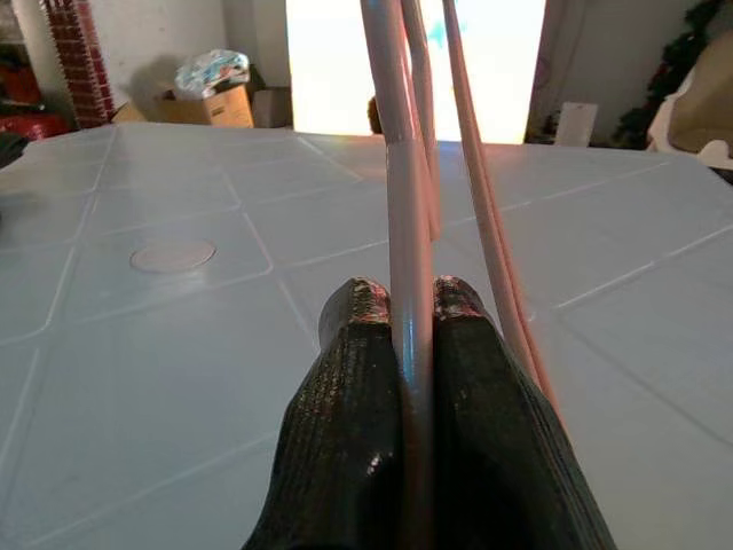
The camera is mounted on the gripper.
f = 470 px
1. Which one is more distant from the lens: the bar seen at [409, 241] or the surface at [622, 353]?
surface at [622, 353]
